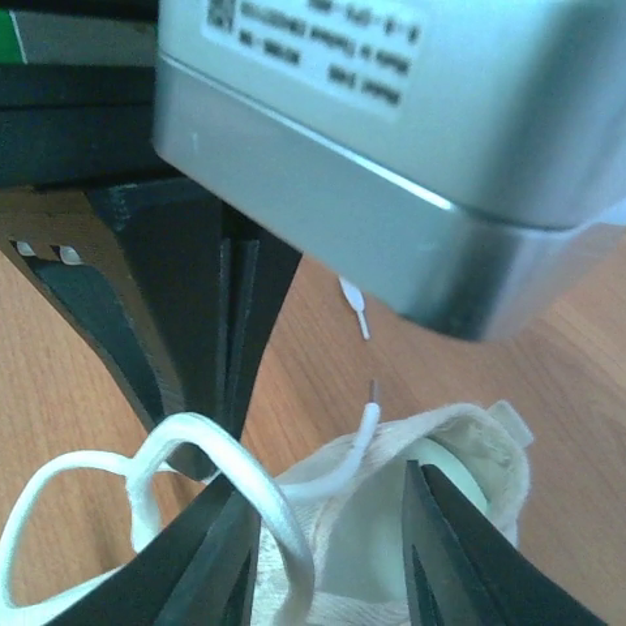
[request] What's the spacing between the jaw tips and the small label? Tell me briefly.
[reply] My estimate: 8.0 cm.
